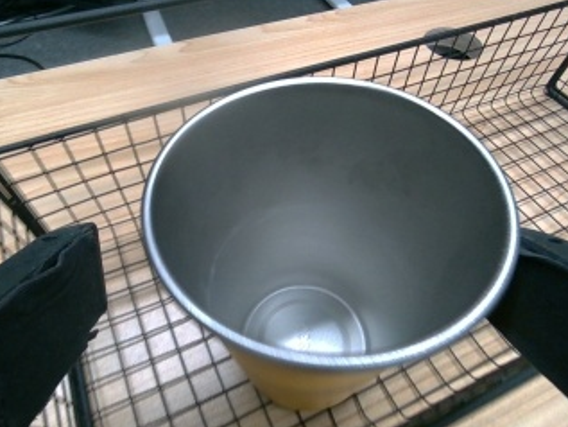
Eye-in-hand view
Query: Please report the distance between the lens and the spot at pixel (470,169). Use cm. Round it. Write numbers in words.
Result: Ten centimetres.
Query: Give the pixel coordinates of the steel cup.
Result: (323,232)
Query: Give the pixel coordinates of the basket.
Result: (556,151)
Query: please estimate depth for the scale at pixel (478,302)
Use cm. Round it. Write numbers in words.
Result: Not in the image.
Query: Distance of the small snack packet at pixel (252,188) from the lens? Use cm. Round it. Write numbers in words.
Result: Small snack packet not visible.
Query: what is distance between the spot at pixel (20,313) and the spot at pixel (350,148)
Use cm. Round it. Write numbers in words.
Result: Ten centimetres.
